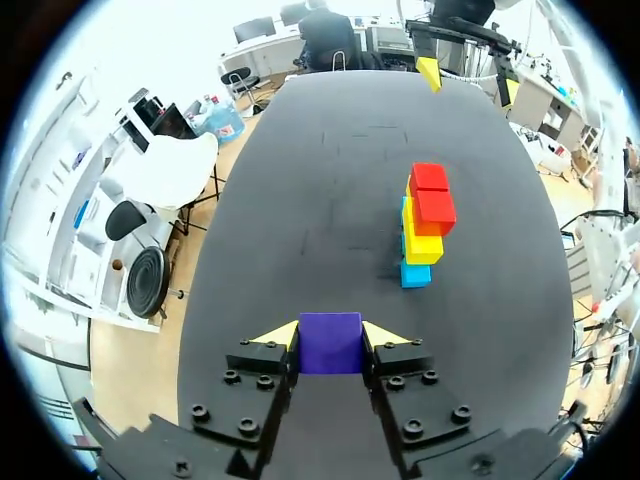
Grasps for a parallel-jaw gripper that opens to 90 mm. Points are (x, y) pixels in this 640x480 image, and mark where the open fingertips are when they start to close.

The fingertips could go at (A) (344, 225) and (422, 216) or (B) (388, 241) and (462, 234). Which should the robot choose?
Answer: B

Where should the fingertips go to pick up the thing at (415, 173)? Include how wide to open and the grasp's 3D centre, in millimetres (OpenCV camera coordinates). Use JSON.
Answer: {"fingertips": [[387, 205], [459, 210]], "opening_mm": 77, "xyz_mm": [94, -37, 191]}

